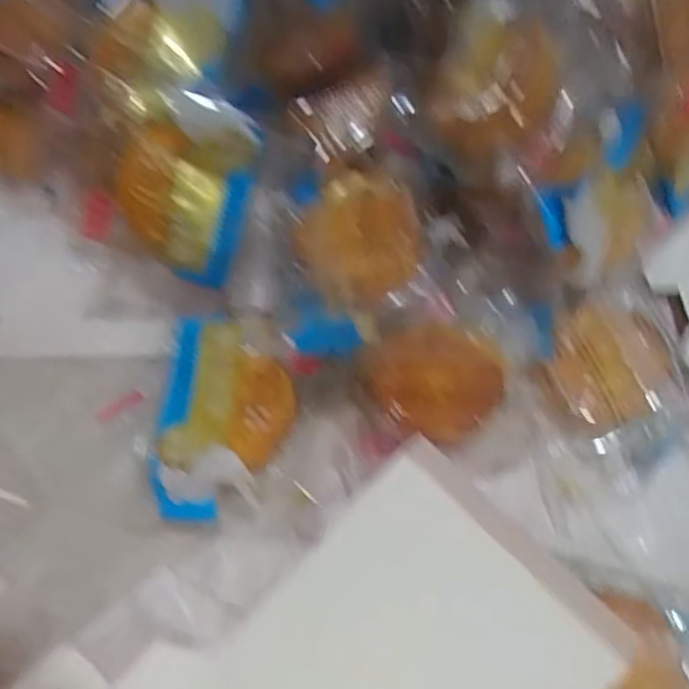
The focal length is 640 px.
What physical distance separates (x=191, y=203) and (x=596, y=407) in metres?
0.23

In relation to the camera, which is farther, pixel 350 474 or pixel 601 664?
pixel 350 474

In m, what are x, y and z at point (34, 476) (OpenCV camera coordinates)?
(-0.164, 0.070, 0.343)

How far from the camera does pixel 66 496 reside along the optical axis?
1.111 ft

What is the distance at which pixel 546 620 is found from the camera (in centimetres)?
27.0

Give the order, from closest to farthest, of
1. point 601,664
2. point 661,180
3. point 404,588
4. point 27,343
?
1. point 601,664
2. point 404,588
3. point 661,180
4. point 27,343

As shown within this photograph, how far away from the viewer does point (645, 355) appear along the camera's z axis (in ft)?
1.03

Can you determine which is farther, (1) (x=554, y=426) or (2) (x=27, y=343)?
(2) (x=27, y=343)

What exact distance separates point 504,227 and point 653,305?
0.292 ft

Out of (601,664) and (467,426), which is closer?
(601,664)

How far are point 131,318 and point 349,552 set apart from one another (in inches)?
7.12

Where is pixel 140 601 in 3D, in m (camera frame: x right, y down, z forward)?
(-0.099, 0.126, 0.315)

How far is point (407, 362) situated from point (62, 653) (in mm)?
206

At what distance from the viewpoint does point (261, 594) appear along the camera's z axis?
0.31 metres

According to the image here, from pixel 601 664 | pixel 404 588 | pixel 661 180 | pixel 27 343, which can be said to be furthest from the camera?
pixel 27 343

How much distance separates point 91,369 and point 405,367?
0.18 m

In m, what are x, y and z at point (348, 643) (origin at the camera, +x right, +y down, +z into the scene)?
(0.002, 0.137, 0.294)

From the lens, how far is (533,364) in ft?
1.04

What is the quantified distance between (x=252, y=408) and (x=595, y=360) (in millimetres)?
171

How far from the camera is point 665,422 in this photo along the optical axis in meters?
0.30

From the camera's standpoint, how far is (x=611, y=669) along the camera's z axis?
0.838 ft

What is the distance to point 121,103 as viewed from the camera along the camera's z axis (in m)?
0.32

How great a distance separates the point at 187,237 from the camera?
1.067 feet
